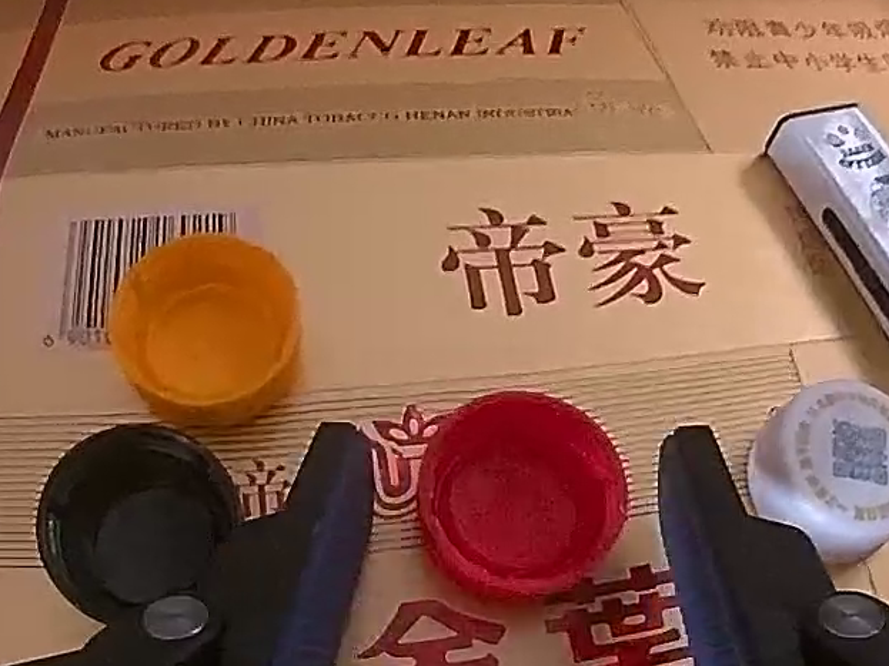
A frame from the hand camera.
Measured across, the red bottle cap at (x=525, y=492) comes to 3.1 cm.
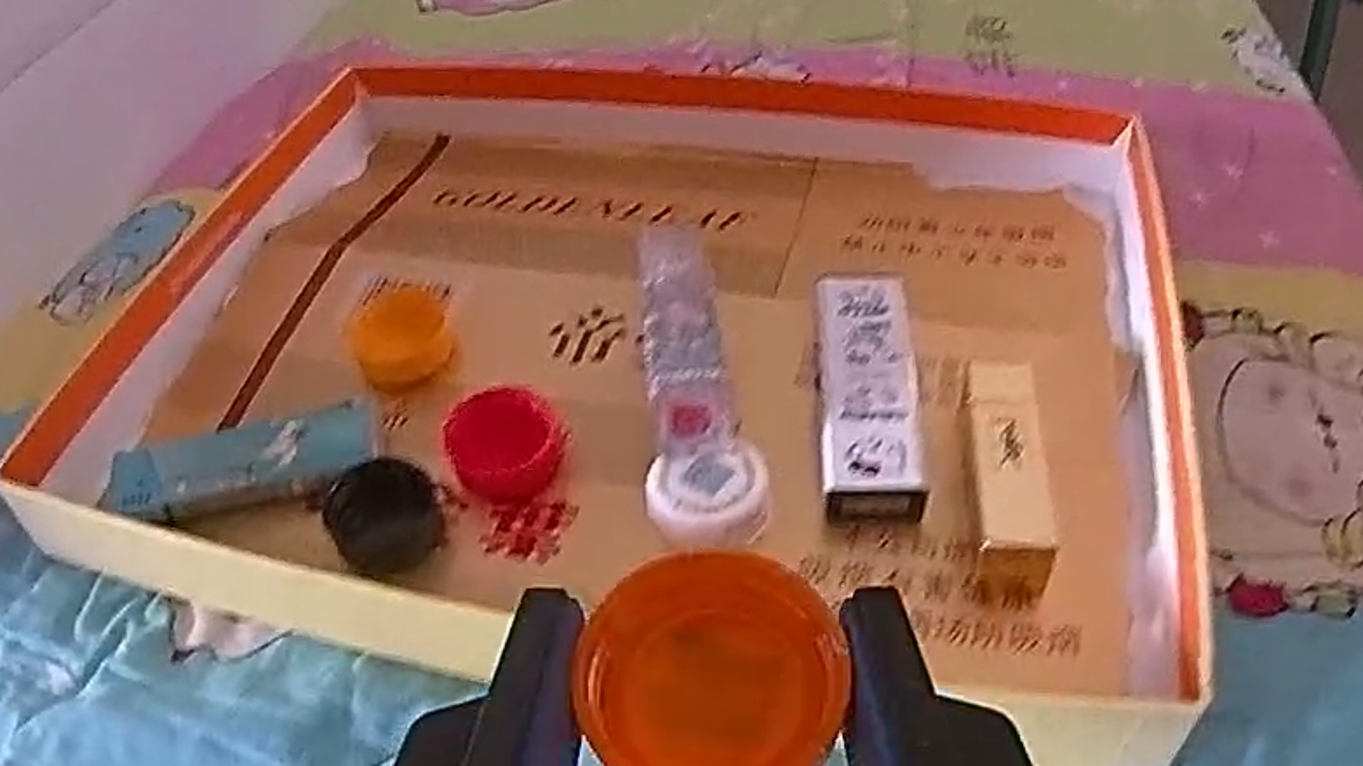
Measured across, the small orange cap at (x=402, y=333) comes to 3.2 cm.
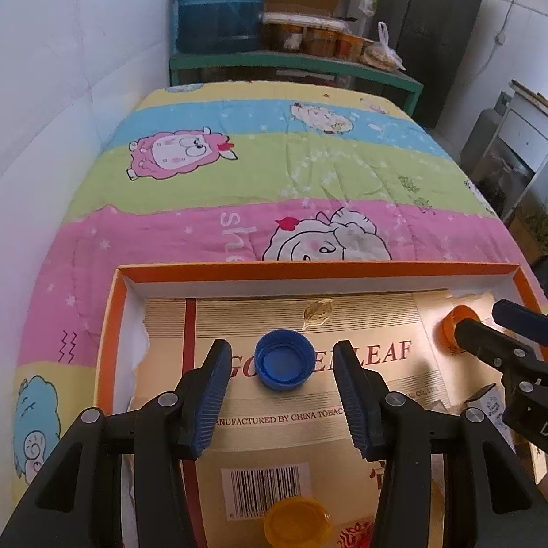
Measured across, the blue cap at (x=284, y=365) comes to 3.1 cm.
